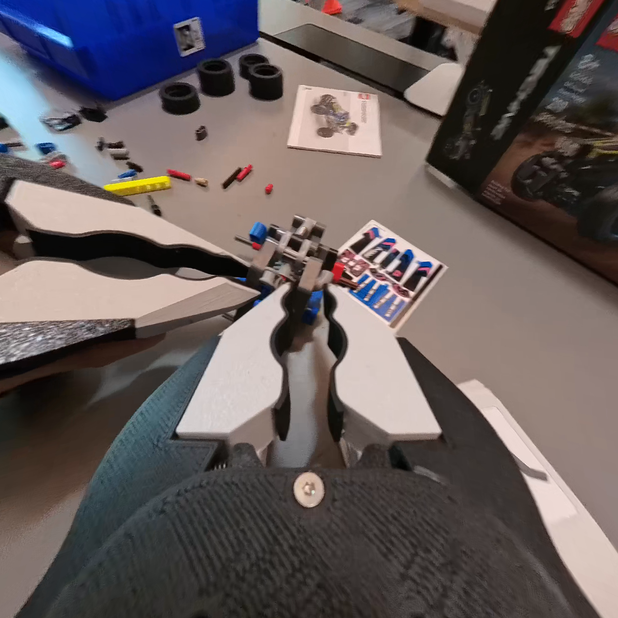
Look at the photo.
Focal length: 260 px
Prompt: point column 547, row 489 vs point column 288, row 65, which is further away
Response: point column 288, row 65

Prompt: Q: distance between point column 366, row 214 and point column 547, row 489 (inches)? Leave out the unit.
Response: 8.9

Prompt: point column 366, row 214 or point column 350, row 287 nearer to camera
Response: point column 350, row 287

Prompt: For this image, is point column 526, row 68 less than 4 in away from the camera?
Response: No

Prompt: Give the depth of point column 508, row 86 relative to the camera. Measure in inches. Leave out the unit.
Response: 7.9

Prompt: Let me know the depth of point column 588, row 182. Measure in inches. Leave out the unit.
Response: 7.7

